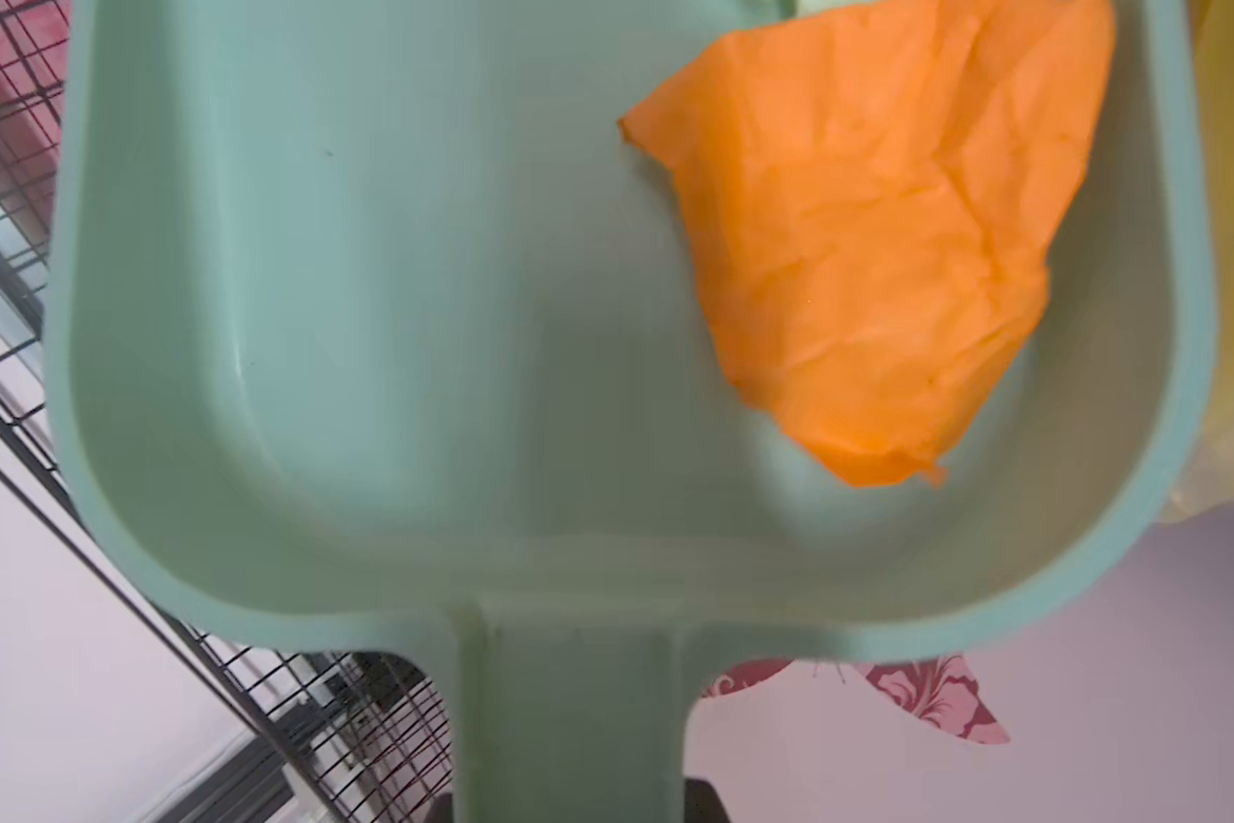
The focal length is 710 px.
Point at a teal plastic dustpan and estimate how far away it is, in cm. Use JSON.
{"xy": [406, 430], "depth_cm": 12.2}
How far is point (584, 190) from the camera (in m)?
0.118
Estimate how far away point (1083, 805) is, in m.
0.331
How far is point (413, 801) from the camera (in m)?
0.408
